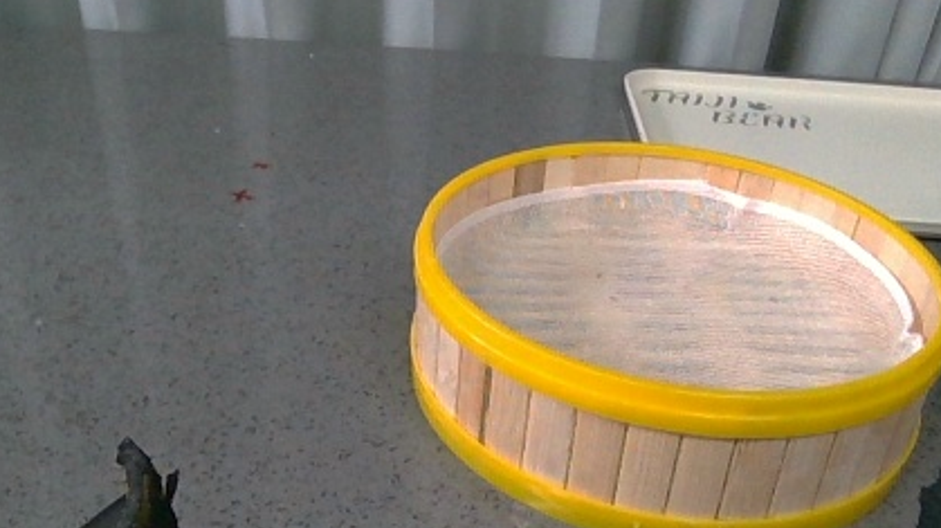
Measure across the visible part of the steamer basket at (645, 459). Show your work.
True size ~ 18.4 cm
Opposite edges: (418, 295), (924, 397)
Size in the image = sqrt((924 - 418)**2 + (397 - 295)**2) = 516 px
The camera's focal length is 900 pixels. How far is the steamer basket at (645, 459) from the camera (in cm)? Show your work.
Depth = focal length * true size / size in the image = 900 * 18.4 / 516 = 32.1 cm
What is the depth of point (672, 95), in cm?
75.5
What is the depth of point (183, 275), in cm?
46.1
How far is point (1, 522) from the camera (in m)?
0.312
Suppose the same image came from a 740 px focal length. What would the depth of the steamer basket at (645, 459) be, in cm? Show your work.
Depth = focal length * true size / size in the image = 740 * 18.4 / 516 = 26.4 cm
